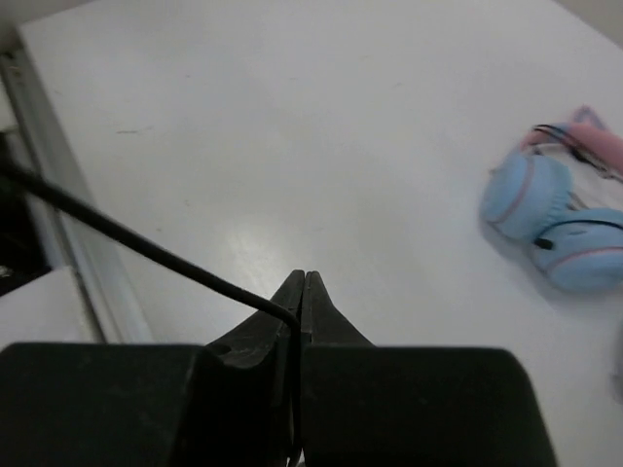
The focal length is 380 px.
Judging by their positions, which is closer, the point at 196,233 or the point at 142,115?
the point at 196,233

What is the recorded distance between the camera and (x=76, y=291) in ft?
1.150

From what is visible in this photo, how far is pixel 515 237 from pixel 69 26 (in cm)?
62.4

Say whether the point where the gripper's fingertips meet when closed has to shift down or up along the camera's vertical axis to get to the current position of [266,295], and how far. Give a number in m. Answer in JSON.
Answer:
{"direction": "down", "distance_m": 0.041}

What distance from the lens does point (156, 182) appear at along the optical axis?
0.411 metres

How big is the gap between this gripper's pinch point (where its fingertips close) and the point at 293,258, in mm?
226

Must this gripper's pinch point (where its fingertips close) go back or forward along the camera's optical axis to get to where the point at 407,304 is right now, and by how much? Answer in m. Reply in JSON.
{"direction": "forward", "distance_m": 0.206}

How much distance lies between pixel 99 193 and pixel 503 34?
22.04 inches

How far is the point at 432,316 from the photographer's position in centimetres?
35.0

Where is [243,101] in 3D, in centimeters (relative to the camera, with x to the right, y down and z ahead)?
(-9.3, -15.7, 46.5)

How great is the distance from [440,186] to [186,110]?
31.0 cm

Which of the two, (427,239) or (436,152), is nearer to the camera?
(427,239)

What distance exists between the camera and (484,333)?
13.52 inches

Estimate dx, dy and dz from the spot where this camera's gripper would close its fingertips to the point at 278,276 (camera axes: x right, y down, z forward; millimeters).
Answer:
(-33, 25, 216)

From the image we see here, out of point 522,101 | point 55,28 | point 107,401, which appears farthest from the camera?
point 55,28

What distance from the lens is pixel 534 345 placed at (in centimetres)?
33.9

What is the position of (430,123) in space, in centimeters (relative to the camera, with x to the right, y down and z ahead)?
(13.2, -12.8, 45.4)

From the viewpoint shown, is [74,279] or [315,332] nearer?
[315,332]

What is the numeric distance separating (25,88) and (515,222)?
593 mm

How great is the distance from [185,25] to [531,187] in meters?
0.488

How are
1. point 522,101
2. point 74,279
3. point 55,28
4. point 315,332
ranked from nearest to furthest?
point 315,332 → point 74,279 → point 522,101 → point 55,28

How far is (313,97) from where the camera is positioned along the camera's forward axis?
18.50 inches

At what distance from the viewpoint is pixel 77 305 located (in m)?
0.345

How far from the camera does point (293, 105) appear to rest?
46.3 cm

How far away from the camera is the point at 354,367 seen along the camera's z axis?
1.27 inches

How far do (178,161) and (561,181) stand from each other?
0.381 m

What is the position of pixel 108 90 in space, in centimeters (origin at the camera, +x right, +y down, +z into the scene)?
(-26.3, -17.4, 47.1)
